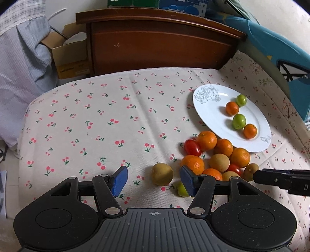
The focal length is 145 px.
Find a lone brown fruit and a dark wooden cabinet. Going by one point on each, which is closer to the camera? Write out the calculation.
Lone brown fruit: at (162, 174), depth ≈ 16.7 cm
Dark wooden cabinet: at (161, 44), depth ≈ 32.9 cm
Compare the depths: 16.7 < 32.9
Closer: lone brown fruit
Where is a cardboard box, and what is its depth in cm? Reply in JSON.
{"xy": [68, 56], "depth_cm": 36.7}
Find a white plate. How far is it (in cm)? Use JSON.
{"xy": [211, 120], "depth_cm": 25.6}
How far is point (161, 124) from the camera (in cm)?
24.4
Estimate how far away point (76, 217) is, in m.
0.051
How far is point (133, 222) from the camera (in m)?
0.052
